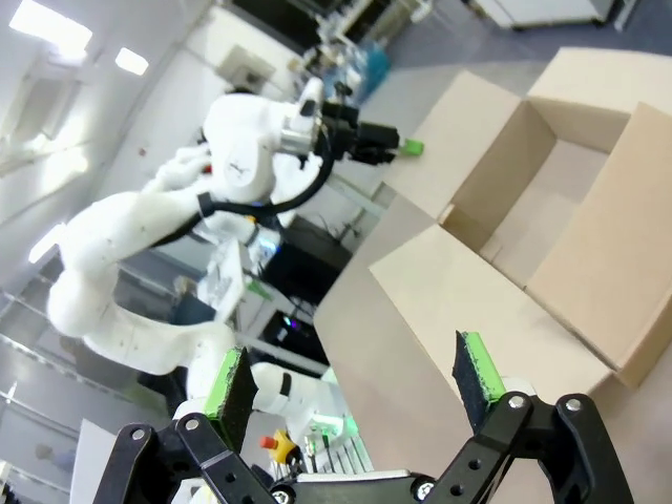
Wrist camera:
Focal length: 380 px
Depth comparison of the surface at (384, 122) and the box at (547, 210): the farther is the surface at (384, 122).
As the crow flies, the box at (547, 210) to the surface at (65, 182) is 13.7 ft.
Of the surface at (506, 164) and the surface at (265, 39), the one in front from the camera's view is the surface at (506, 164).
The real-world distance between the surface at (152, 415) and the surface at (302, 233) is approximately 8.0 ft.
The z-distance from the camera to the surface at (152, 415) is 10.3 ft.
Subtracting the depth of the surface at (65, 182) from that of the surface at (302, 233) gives -3.3 ft.
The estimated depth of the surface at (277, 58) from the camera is 15.7 ft.
